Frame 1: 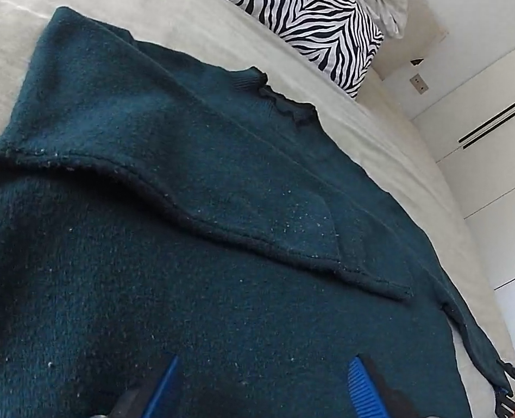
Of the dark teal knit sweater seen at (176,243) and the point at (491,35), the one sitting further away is the point at (491,35).
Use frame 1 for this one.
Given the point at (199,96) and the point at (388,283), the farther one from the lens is the point at (388,283).
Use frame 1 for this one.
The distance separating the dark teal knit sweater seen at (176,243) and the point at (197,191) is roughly 40mm.
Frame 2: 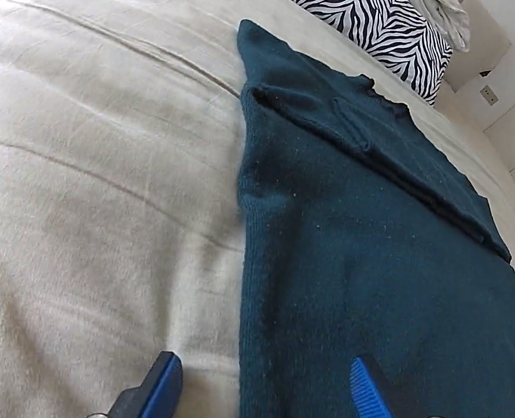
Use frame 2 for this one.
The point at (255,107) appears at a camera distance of 256mm.
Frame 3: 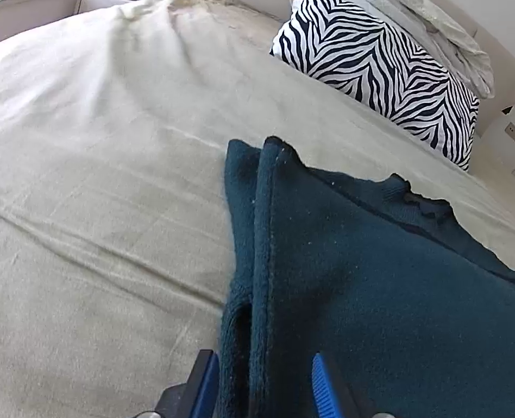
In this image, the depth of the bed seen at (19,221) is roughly 156mm.
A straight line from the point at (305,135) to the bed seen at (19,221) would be 333mm long.
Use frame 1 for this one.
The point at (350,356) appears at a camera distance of 217mm.
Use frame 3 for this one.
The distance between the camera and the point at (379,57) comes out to 748mm.
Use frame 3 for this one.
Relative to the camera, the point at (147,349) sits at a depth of 138mm.
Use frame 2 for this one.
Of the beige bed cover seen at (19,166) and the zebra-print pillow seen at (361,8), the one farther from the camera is the zebra-print pillow.
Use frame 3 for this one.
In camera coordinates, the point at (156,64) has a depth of 405mm.
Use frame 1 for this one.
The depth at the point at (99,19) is 246mm.
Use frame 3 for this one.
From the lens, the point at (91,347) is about 126mm away.
